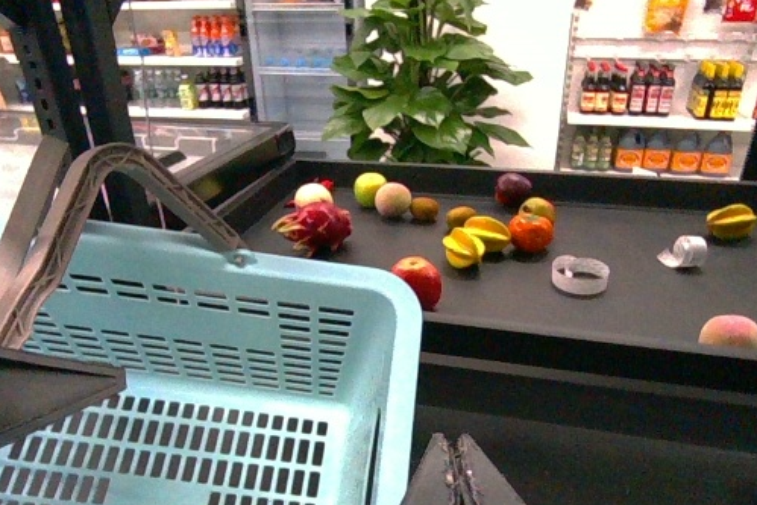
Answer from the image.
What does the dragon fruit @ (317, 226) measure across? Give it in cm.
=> ~10.8 centimeters
